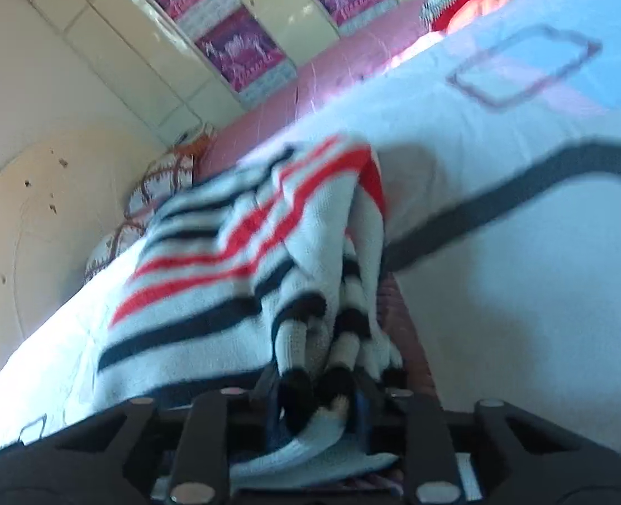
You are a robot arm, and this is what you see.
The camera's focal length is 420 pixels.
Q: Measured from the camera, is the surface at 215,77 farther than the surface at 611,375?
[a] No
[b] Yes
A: [b]
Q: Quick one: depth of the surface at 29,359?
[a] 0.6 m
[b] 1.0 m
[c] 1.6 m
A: [a]
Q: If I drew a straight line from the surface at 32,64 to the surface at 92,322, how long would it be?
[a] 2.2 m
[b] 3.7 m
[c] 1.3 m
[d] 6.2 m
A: [a]
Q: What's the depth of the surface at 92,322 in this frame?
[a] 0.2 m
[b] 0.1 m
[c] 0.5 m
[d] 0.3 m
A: [c]
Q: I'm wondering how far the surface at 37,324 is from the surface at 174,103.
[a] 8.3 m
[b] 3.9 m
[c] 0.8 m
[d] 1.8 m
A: [d]
